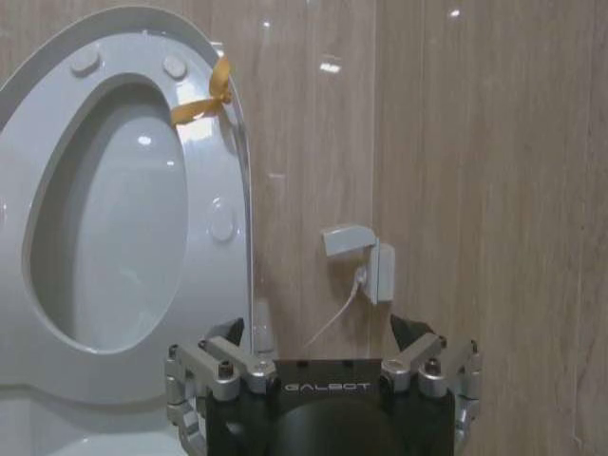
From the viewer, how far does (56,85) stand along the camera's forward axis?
17.67 inches

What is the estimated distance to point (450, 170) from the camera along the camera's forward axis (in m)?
0.484

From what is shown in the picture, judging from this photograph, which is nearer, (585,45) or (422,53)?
(585,45)

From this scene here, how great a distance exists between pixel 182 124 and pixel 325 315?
468 mm

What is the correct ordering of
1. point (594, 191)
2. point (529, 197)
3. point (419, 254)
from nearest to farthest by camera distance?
1. point (594, 191)
2. point (529, 197)
3. point (419, 254)

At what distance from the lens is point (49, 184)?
0.421 meters

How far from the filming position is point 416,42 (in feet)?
2.026

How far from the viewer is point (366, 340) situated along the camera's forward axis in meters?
0.750

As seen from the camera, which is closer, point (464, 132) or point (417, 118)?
point (464, 132)

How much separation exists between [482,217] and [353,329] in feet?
1.366

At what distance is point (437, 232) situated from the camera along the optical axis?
20.31 inches

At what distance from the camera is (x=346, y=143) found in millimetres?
782

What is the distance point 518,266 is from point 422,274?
22.2 cm

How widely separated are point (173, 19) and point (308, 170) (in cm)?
37.4

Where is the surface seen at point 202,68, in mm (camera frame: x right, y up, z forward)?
(-165, 189, 477)

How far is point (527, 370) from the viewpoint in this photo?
12.84 inches

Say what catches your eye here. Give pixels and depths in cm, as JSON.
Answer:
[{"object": "lid", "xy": [204, 285], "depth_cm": 39.4}]

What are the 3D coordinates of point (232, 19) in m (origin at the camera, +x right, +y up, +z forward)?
(-0.189, 0.392, 0.758)
